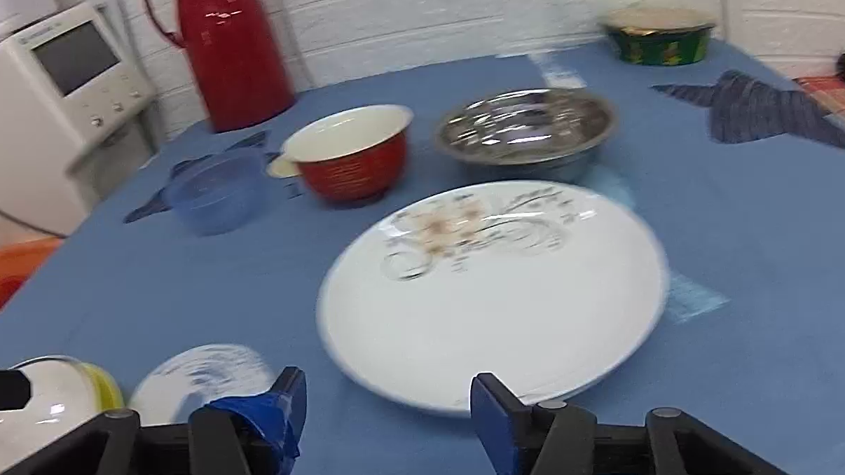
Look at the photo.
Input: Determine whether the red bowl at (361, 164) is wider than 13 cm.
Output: No.
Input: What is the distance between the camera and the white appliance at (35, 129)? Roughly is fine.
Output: About 62 cm.
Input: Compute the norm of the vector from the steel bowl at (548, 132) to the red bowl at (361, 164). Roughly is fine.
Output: About 15 cm.
